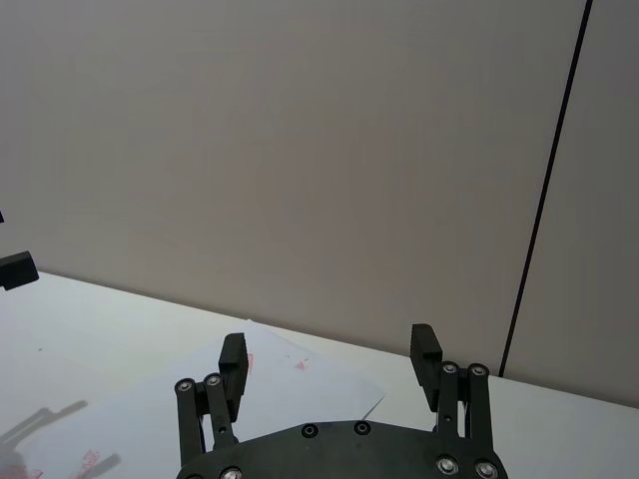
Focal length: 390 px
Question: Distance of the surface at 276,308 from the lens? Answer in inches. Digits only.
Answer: 20.2

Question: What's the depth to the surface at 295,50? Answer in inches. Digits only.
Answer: 16.3

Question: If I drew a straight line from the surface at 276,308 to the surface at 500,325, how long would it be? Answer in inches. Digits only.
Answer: 10.7

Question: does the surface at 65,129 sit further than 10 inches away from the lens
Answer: yes

